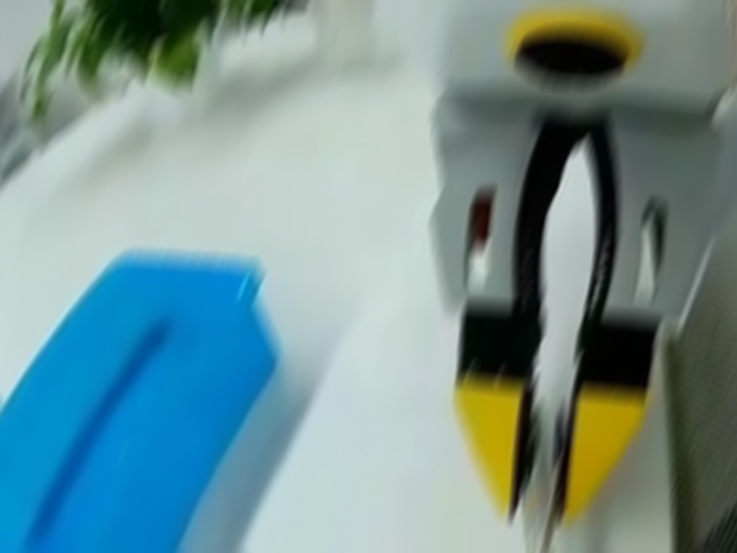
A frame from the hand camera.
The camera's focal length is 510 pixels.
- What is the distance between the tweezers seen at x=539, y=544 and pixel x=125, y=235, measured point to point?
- 43.2 cm
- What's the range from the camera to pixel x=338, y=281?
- 30.4 cm
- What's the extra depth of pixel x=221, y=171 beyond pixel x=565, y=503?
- 35.1 cm
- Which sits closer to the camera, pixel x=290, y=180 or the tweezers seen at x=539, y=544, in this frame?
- the tweezers seen at x=539, y=544
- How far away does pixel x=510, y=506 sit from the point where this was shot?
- 14.8 cm
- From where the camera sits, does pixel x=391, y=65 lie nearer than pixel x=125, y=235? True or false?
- false
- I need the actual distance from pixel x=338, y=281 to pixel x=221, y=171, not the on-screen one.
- 25.5 cm
